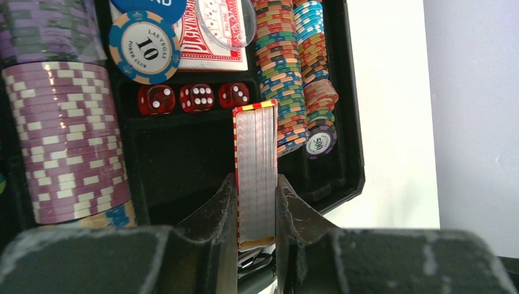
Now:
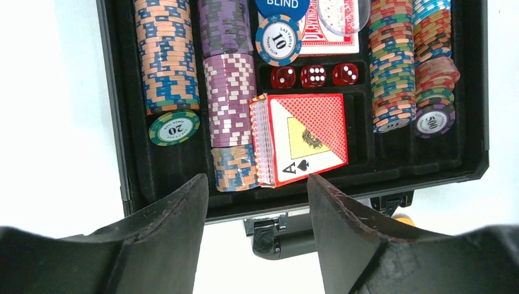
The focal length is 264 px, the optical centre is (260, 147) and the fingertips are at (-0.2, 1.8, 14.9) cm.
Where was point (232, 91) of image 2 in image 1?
[73, 126]
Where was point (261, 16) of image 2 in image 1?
[115, 9]
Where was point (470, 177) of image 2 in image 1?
[355, 194]
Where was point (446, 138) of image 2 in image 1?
[330, 157]
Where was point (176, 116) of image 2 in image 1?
out of view
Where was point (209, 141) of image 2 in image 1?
[29, 213]
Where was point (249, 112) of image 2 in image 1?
[108, 157]
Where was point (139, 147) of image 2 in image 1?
out of view
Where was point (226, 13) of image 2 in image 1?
out of view
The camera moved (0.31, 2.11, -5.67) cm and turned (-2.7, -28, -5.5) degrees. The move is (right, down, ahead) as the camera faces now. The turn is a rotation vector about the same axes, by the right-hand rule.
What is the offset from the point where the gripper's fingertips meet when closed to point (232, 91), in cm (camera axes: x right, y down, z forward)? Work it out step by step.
Match in image 1: (73, 126)
Lens distortion: small
With the camera's turn undone = (73, 126) rotated by (2.7, 28, 5.5) degrees = (228, 109)
Disparity in y = 109 - 91 = 18 px
Pixels from centre = 109 - 147 = -38 px
Depth = (focal length * move down - pixels from centre * move ahead) / disparity = (264 * 2.11 - (-38) * (-5.67)) / 18 = (557.04 - 215.46) / 18 = 341.58 / 18 = 19.0 cm
Right of the camera = (x - centre x) * depth / focal length = (232 - 260) * 19.0 / 264 = -2.0 cm
Down from the camera = (y - centre y) * depth / focal length = (91 - 147) * 19.0 / 264 = -4.0 cm
Offset = (right, down, depth) - fingertips = (-2.0, -4.0, 19.0) - (-0.2, 1.8, 14.9) = (-1.8, -5.8, 4.1) cm
If I closed now, would that point be between the fingertips? no
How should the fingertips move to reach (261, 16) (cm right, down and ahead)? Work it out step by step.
Match in image 1: (115, 9)
Lens distortion: small
With the camera's turn undone = (115, 9) rotated by (2.7, 28, 5.5) degrees = (267, 4)
Disparity in y = 4 - 16 = -12 px
Pixels from centre = 4 - 147 = -143 px
Depth = (focal length * move down - pixels from centre * move ahead) / disparity = (264 * 2.11 - (-143) * (-5.67)) / (-12) = (557.04 - 810.81) / (-12) = -253.77 / (-12) = 21.1 cm
Right of the camera = (x - centre x) * depth / focal length = (261 - 260) * 21.1 / 264 = 0.1 cm
Down from the camera = (y - centre y) * depth / focal length = (16 - 147) * 21.1 / 264 = -10.5 cm
Offset = (right, down, depth) - fingertips = (0.1, -10.5, 21.1) - (-0.2, 1.8, 14.9) = (0.3, -12.3, 6.2) cm
If I closed now, would that point be between the fingertips? no
